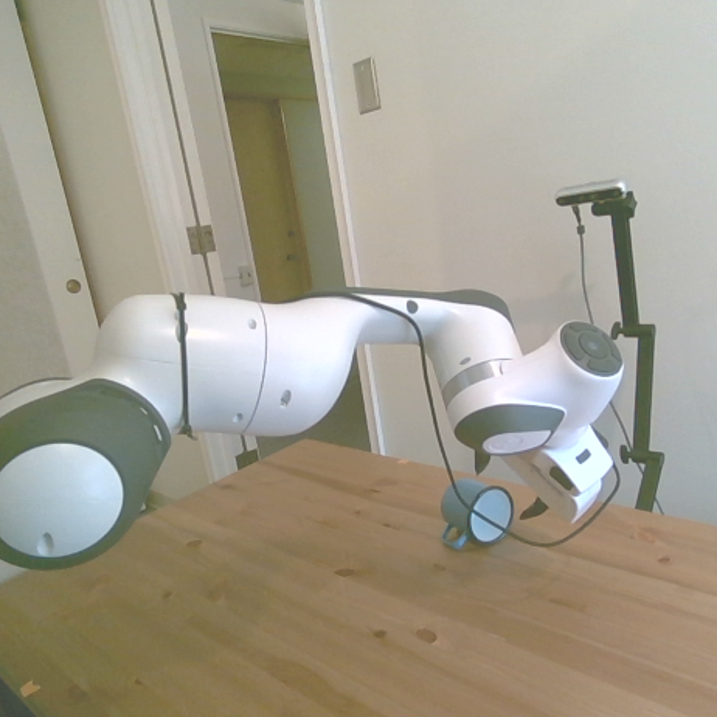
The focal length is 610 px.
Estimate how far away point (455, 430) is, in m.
0.604
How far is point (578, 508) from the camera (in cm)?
70.0
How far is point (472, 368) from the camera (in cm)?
59.8
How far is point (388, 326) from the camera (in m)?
0.598
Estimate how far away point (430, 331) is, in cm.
63.7
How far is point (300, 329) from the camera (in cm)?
46.2
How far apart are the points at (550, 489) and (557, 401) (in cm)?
19.0
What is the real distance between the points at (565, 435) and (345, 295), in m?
0.285
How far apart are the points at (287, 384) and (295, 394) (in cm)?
1.1
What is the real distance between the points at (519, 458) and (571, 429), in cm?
13.1
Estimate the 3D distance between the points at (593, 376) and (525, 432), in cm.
8.2
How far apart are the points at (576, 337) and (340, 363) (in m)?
0.241
